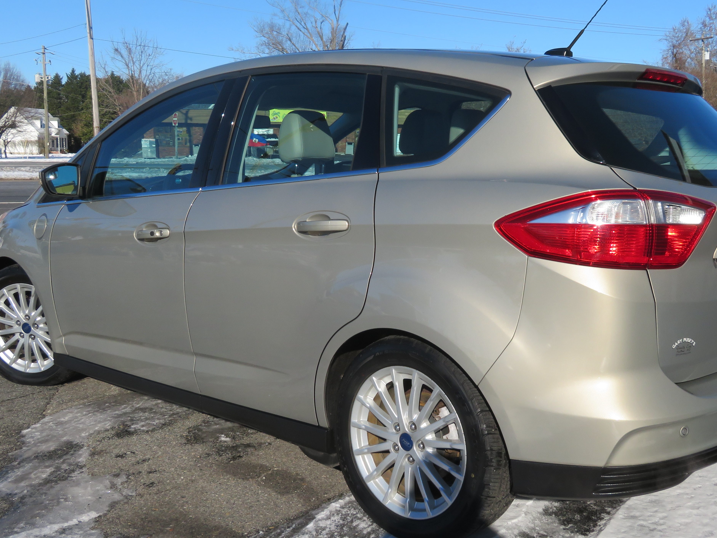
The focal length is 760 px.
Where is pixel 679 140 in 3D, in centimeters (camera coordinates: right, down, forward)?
(112, -45, 258)

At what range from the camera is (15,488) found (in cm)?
333

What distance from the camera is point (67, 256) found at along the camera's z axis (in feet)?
13.4

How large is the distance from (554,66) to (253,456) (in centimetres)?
222

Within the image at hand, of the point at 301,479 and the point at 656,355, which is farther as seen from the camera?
the point at 301,479

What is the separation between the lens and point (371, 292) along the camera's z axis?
2670 millimetres

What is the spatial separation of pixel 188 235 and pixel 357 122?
0.92 metres

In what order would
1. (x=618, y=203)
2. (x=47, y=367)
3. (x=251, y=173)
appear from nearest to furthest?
(x=618, y=203) < (x=251, y=173) < (x=47, y=367)

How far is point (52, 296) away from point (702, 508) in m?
3.37

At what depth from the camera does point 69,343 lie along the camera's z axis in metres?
4.20

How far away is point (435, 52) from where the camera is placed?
2929 mm

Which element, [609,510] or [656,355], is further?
[609,510]

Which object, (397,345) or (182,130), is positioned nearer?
(397,345)

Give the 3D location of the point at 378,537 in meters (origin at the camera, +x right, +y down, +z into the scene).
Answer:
(0.07, 0.98, 2.81)

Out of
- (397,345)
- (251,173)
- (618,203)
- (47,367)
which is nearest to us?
(618,203)

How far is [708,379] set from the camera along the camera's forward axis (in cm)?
243

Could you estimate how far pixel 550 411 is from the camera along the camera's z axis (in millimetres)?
2295

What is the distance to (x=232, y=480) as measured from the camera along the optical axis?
11.0 feet

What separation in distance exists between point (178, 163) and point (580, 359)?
2200 mm

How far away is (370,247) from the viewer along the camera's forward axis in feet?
8.83

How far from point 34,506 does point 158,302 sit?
96cm

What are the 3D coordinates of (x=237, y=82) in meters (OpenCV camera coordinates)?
(-0.55, -0.85, 3.48)

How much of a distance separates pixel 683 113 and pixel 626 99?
31cm
